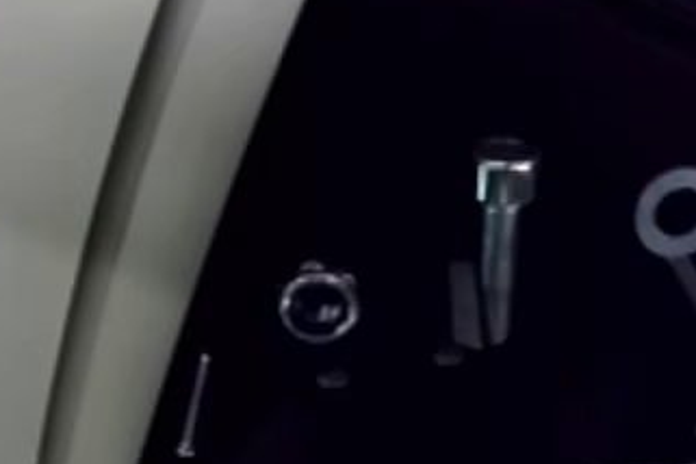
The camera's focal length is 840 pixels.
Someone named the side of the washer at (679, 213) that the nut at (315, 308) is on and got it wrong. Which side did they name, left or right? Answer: right
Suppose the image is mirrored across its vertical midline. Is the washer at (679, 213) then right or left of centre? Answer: left
